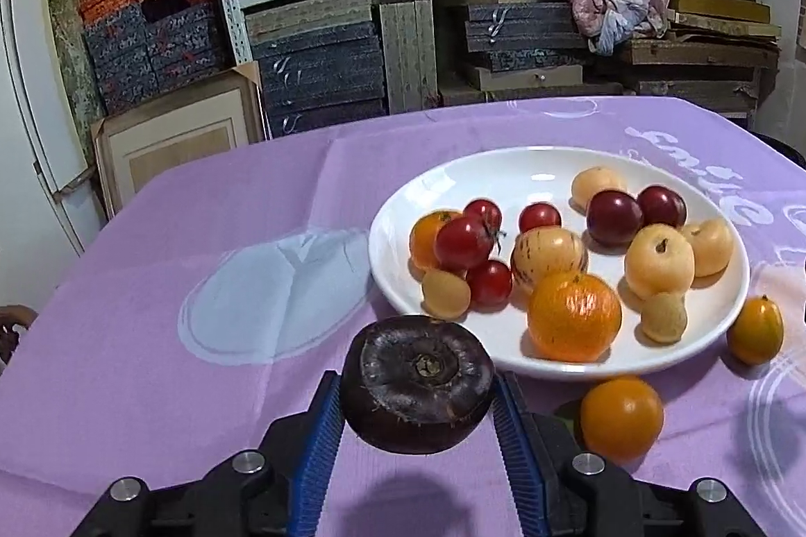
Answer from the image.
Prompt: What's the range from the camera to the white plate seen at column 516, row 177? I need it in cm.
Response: 36.3 cm.

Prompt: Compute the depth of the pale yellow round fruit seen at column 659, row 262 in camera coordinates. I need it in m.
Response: 0.216 m.

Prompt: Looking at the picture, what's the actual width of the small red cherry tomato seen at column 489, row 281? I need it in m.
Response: 0.025 m.

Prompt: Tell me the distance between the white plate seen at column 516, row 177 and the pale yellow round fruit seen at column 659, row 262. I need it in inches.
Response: 6.9 in.

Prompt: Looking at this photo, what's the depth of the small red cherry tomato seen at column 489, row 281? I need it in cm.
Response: 24.1 cm.

